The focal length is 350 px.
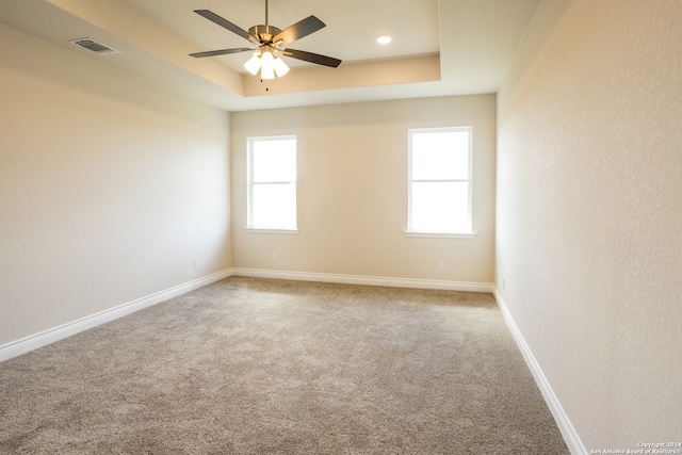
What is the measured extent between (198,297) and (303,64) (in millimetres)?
3189

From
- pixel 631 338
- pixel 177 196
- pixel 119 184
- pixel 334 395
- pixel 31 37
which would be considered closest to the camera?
pixel 631 338

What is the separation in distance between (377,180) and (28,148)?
375 centimetres

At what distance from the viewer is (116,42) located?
304cm

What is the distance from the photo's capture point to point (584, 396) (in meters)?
1.64

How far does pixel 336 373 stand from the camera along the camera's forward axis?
2.57 meters

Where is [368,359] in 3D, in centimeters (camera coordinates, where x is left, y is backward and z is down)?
(-21, -279, 104)

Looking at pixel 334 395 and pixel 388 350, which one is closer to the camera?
pixel 334 395

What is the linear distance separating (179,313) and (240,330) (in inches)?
37.6

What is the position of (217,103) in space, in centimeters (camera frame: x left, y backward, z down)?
(176, -508, -177)

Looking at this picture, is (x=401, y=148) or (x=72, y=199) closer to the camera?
(x=72, y=199)

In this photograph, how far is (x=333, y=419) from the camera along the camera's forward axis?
2037mm

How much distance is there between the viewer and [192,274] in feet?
16.1

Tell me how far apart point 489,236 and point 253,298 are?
10.5 ft

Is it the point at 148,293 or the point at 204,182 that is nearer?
the point at 148,293

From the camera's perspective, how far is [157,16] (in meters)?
3.18

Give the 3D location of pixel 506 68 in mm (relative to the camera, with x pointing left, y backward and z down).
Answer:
(-1710, -3656, -1639)

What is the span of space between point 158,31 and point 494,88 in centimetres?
378

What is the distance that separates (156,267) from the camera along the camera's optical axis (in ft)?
14.0

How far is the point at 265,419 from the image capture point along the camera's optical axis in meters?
2.04

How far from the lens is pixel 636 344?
1.21m

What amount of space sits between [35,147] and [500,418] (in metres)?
4.01

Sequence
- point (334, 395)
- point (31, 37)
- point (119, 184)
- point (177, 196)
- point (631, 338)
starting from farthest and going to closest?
1. point (177, 196)
2. point (119, 184)
3. point (31, 37)
4. point (334, 395)
5. point (631, 338)
